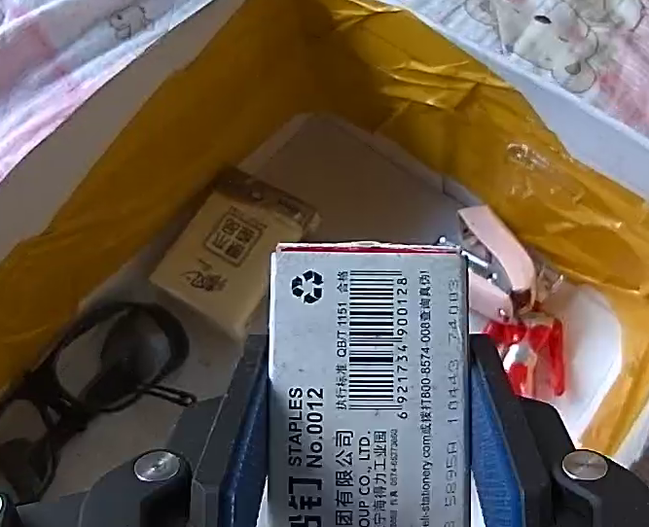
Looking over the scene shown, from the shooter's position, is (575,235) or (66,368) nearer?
(575,235)

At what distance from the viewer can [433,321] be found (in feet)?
0.354

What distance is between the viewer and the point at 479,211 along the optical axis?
285 millimetres

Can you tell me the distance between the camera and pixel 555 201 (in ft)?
0.801

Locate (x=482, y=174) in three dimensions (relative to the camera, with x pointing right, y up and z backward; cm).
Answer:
(7.4, 4.1, -27.5)

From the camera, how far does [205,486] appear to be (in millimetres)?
79

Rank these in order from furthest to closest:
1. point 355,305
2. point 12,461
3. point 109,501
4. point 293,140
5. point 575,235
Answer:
point 293,140
point 12,461
point 575,235
point 355,305
point 109,501

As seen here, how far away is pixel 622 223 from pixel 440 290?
0.484 feet

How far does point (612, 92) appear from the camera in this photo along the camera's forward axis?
0.336m

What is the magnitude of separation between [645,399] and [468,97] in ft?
0.452

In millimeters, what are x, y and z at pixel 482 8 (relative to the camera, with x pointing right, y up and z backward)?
(108, 174, -376)

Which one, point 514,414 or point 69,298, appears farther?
point 69,298

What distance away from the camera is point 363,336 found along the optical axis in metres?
0.108

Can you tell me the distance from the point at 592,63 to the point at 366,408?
0.331 m

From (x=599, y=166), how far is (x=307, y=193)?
0.529 feet

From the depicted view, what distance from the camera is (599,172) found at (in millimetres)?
208

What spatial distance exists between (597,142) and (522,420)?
14.5cm

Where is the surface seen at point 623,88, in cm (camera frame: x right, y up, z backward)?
(19.0, 10.8, -33.6)

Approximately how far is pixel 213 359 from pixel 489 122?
0.172 m

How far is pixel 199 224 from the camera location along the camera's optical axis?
29.7 centimetres

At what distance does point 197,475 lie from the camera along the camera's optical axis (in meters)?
0.081

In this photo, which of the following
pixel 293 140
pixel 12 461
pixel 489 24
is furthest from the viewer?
pixel 489 24

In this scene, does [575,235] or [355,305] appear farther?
[575,235]
